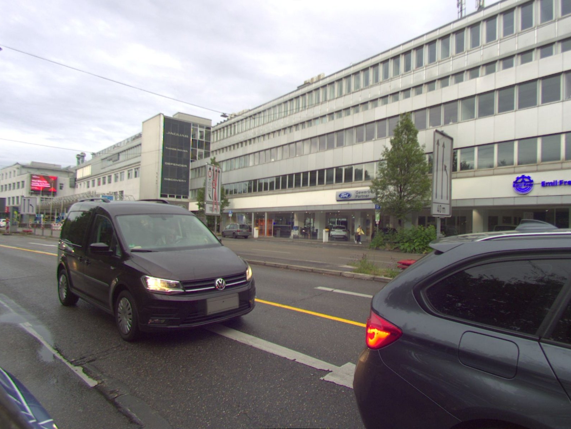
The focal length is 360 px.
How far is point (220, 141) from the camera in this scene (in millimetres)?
63238

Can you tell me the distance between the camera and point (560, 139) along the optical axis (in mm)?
22992

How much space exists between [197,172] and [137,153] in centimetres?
1505

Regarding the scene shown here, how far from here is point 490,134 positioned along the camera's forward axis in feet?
76.1

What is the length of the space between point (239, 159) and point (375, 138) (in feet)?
81.4

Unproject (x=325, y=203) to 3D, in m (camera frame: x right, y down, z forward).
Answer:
(4.01, -1.09, 35.48)

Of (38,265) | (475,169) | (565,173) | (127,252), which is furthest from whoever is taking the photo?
(475,169)

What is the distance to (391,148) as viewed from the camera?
96.9 ft

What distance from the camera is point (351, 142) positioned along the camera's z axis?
3459 centimetres

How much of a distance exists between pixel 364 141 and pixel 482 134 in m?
10.6

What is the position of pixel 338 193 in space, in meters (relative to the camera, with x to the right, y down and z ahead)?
(5.02, -1.88, 33.68)

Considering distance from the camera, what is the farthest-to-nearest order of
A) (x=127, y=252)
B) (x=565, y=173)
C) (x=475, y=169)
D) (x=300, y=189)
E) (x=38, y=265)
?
(x=300, y=189)
(x=475, y=169)
(x=565, y=173)
(x=38, y=265)
(x=127, y=252)

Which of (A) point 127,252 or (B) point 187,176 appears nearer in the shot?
(A) point 127,252

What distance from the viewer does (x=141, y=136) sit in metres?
67.1

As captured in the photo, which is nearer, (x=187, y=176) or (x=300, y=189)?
(x=300, y=189)

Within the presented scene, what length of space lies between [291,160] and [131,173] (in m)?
42.8

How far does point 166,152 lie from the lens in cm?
6027

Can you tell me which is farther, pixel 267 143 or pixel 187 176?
pixel 187 176

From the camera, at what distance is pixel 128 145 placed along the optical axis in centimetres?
7234

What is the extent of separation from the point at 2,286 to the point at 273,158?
41850 millimetres

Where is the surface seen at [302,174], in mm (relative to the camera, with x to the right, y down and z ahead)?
(1840, -4226, 38927)

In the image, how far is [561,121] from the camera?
66.0 feet

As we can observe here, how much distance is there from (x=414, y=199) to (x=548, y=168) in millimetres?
8945
